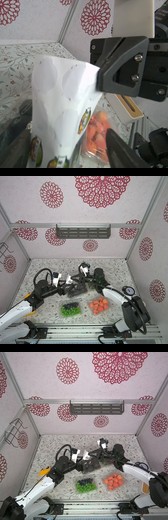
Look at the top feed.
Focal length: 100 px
**Question:** Give the lateral move that would center the gripper on the orange-red box at (97, 132). Measure in centimetres.
**Answer:** right by 9.2 cm

**Question:** What forward distance along the approach axis separates the fingertips from the orange-red box at (97, 132)? Measure in centimetres.
**Answer:** 16.4 cm

